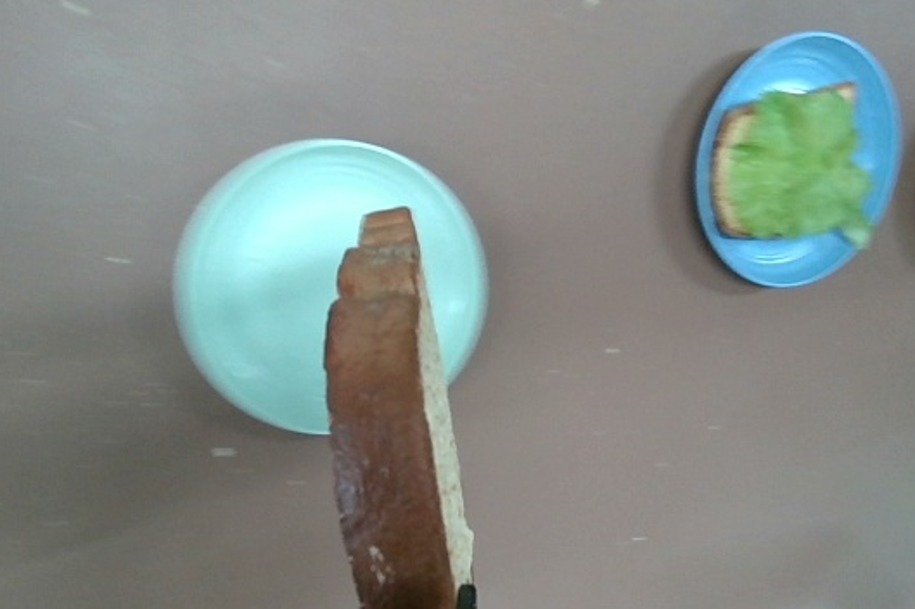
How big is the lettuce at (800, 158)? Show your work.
Physical size ~ 11.3 cm
Edges: (800, 94), (800, 236)
Size in the image = 236 - 94 = 142 px
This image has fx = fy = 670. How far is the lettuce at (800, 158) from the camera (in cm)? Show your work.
Depth = focal length * physical size / size in the image = 670 * 11.3 / 142 = 53.3 cm
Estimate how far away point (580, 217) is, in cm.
51.9
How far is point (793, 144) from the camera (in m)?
0.518
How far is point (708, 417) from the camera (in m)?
0.615
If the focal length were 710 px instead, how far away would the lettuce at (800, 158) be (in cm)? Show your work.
Depth = focal length * physical size / size in the image = 710 * 11.3 / 142 = 56.5 cm
